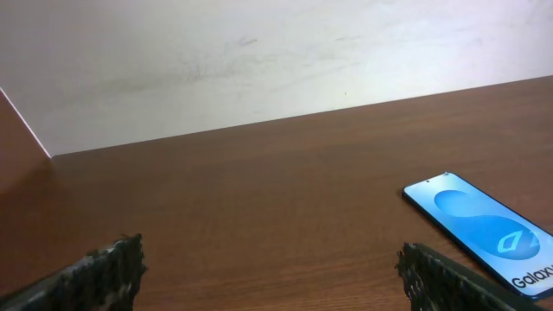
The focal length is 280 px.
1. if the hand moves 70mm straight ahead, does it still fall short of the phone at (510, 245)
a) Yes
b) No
a) Yes
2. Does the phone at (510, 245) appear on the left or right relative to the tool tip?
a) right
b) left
a) right
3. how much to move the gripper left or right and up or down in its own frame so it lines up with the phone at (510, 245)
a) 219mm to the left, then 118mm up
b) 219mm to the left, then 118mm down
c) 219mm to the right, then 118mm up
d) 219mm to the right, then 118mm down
d) 219mm to the right, then 118mm down
